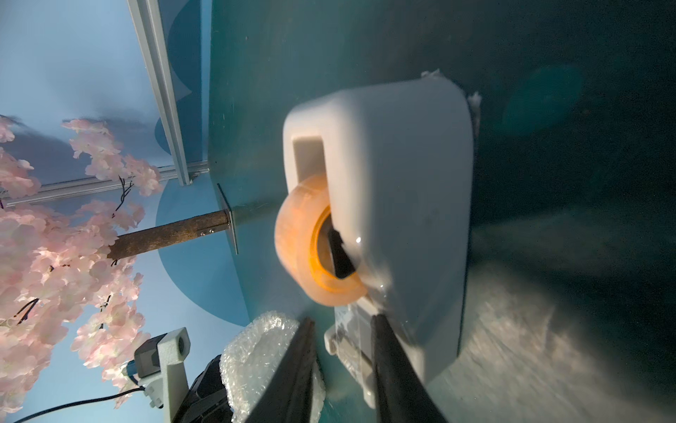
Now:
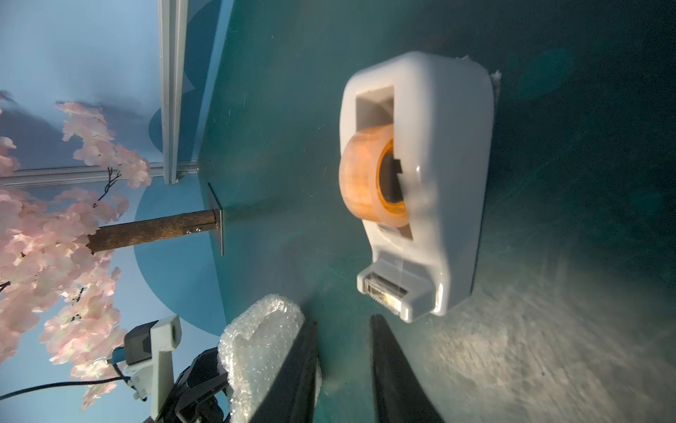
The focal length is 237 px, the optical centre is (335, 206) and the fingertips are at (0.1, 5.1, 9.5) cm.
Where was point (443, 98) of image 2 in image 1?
[384, 154]
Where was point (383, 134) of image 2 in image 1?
[321, 192]
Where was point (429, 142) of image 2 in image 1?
[367, 213]
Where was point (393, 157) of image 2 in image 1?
[332, 222]
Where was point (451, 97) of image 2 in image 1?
[398, 150]
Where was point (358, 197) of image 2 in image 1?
[292, 264]
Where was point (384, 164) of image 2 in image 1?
[324, 228]
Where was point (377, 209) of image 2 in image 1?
[310, 285]
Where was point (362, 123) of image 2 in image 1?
[306, 171]
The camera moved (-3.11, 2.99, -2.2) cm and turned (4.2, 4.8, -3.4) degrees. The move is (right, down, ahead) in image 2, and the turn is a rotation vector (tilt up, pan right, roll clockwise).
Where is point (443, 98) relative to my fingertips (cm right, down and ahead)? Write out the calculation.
Same point in image 1: (384, 154)
Lens distortion: small
Without the rotation = (384, 154) rotated by (-4.2, -4.8, 3.4) degrees = (366, 175)
Parallax in x = 366 - 443 = -77 px
Pixels from centre = 366 - 335 = 31 px
Depth = (focal length * move right - pixels from centre * move ahead) / parallax = (237 * (-3.11) - 31 * (-2.2)) / (-77) = (-737.07 - (-68.2)) / (-77) = -668.87 / (-77) = 8.7 cm
Right of the camera: about 4.0 cm
Down from the camera: about -3.7 cm
Offset = (right, down, depth) - fingertips = (4.0, -3.7, 8.7) - (0.1, 5.1, 9.5) = (3.9, -8.8, -0.8) cm
Between the fingers? no
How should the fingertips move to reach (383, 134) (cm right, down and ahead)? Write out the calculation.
Same point in image 1: (321, 192)
Lens distortion: small
Without the rotation = (321, 192) rotated by (-4.2, -4.8, 3.4) degrees = (301, 208)
Parallax in x = 301 - 383 = -82 px
Pixels from centre = 301 - 335 = -34 px
Depth = (focal length * move right - pixels from centre * move ahead) / parallax = (237 * (-3.11) - (-34) * (-2.2)) / (-82) = (-737.07 - 74.8) / (-82) = -811.87 / (-82) = 9.9 cm
Right of the camera: about 2.0 cm
Down from the camera: about -2.8 cm
Offset = (right, down, depth) - fingertips = (2.0, -2.8, 9.9) - (0.1, 5.1, 9.5) = (1.9, -7.9, 0.4) cm
Between the fingers? no
